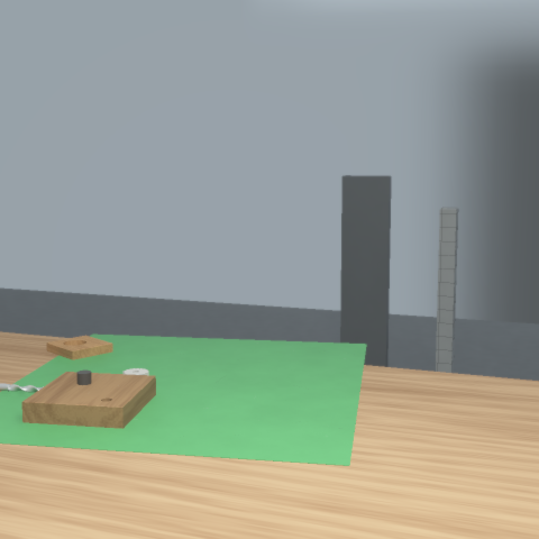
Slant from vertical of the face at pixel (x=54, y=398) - 89 deg
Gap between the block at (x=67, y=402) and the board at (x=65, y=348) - 126 mm
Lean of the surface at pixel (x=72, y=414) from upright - 0 deg
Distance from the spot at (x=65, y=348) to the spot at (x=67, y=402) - 251 mm
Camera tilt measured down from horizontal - 8 deg
